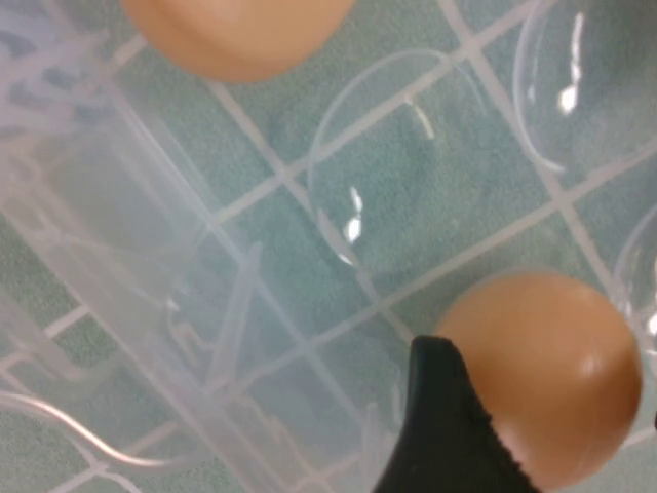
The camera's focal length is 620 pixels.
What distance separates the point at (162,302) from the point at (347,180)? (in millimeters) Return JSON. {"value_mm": 56}
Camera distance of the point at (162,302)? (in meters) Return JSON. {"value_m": 0.156}
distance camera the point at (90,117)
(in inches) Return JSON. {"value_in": 5.4}
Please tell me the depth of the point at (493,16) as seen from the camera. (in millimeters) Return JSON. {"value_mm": 123}
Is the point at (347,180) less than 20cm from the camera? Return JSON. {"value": true}
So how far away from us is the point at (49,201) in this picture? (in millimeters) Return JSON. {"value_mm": 148}
